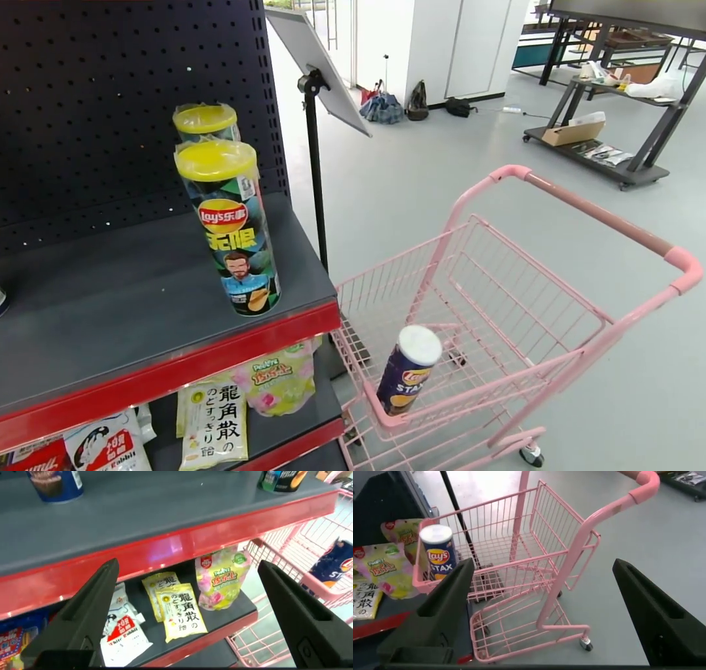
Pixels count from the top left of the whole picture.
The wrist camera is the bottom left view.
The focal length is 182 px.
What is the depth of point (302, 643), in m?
0.085
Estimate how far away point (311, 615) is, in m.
0.088
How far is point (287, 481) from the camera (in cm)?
28.2
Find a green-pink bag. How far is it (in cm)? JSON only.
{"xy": [224, 581], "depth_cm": 55.7}
